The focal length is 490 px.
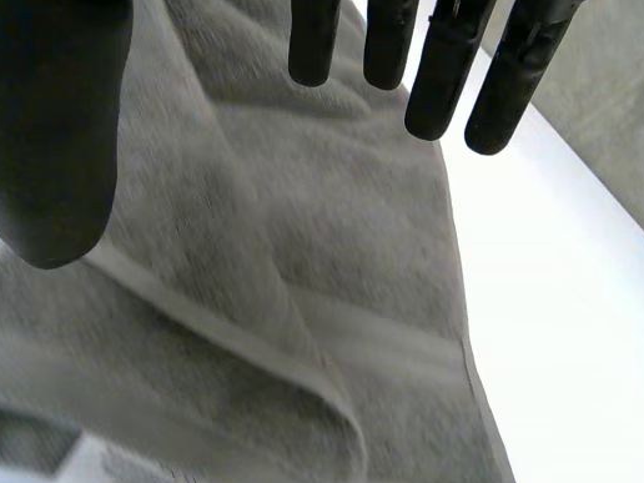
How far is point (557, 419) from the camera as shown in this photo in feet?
0.994

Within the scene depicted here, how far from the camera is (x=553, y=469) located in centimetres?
27.5

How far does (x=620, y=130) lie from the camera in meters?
0.617

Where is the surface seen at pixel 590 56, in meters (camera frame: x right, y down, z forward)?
(0.349, -0.240, 0.631)

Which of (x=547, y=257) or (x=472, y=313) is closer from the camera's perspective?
(x=472, y=313)

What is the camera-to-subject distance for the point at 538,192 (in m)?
0.503

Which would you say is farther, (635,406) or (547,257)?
(547,257)

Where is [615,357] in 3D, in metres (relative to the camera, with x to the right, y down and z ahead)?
(0.224, 0.088, 0.385)

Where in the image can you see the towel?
[276, 243]

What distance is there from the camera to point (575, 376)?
34.1 centimetres

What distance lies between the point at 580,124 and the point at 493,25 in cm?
19.9

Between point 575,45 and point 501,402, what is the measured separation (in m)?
0.551

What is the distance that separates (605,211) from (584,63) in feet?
0.683

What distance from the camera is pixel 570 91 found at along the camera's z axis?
0.655 metres

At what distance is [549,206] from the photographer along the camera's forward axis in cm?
49.8

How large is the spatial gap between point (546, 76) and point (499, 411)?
1.810ft

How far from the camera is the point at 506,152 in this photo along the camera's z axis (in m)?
0.525
